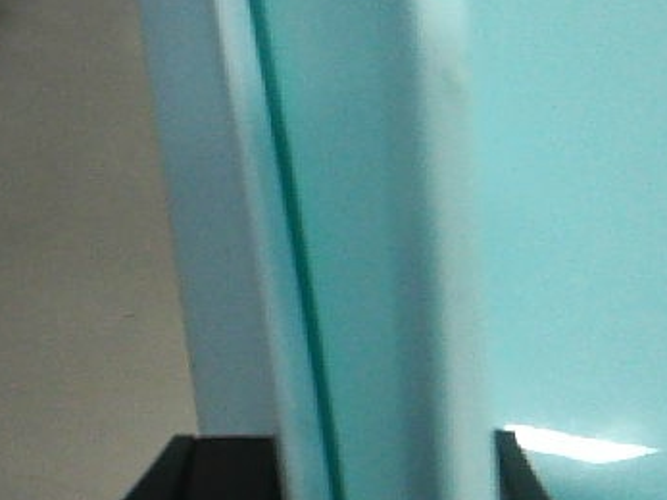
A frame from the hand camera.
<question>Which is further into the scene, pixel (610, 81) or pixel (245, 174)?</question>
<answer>pixel (610, 81)</answer>
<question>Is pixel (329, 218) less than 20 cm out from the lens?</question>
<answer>yes</answer>
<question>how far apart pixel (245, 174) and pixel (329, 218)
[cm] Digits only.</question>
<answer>1.2</answer>
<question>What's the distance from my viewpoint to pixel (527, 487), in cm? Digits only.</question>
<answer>9.5</answer>
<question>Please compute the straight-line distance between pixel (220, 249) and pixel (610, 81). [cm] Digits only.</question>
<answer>10.0</answer>
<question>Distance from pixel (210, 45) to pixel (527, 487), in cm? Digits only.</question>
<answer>6.3</answer>
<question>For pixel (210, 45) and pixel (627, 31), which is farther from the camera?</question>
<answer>pixel (627, 31)</answer>
